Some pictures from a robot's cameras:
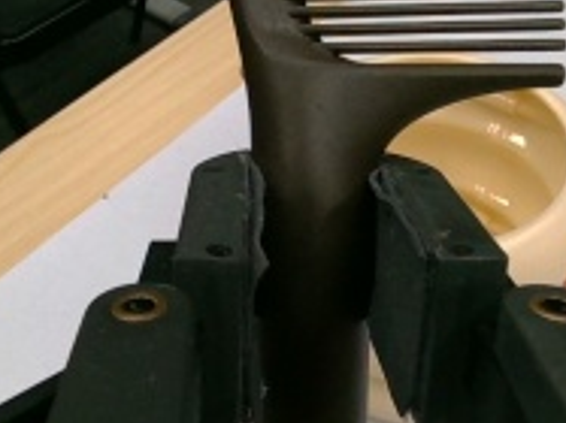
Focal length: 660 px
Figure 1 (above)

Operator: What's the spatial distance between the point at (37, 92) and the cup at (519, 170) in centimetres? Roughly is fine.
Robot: 137 cm
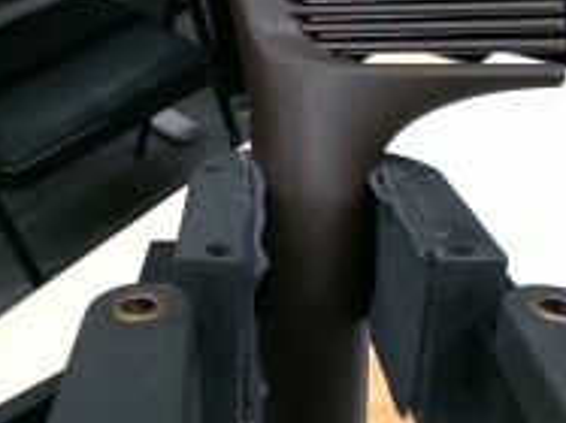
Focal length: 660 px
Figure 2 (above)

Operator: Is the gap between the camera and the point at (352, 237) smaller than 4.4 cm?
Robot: no
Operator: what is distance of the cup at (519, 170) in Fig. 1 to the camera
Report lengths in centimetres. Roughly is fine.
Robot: 23 cm
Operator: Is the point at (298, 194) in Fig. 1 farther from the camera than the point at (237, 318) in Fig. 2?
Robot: yes
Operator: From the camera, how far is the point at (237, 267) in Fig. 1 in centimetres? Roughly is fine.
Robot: 8 cm
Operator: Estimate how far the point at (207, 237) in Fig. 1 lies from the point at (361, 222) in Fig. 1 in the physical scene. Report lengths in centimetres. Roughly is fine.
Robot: 3 cm
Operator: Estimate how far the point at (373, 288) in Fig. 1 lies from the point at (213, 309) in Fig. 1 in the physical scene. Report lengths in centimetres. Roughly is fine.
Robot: 3 cm
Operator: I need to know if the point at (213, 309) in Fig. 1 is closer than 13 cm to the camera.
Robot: yes
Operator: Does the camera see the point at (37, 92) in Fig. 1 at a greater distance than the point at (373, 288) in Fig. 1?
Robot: yes
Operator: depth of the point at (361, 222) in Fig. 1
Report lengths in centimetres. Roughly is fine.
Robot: 10 cm
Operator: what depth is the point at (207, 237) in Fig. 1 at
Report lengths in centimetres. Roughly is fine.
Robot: 8 cm
